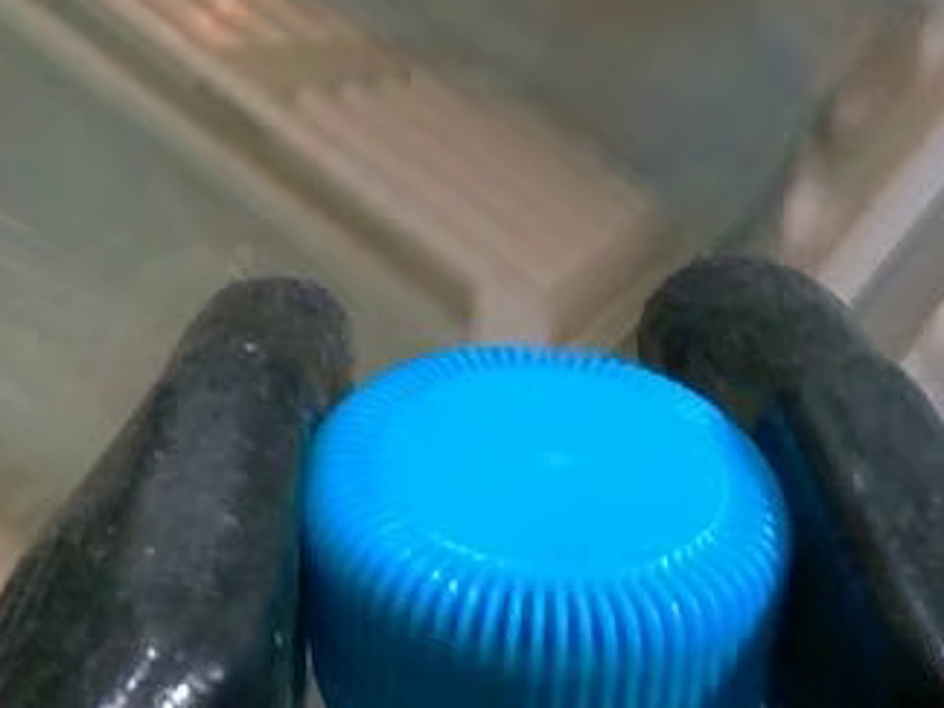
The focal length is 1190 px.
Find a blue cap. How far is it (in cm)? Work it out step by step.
Location: (549, 534)
Endpoints: (307, 591), (776, 591)
Size in the image = 776 − 307 = 469 px
True size ≈ 2.6 cm
Distance from the camera = focal length × true size ÷ size in the image = 1190 × 2.6 ÷ 469 = 6.6 cm
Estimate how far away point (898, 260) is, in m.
0.261
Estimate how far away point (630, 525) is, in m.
0.067
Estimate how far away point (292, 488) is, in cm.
7.1
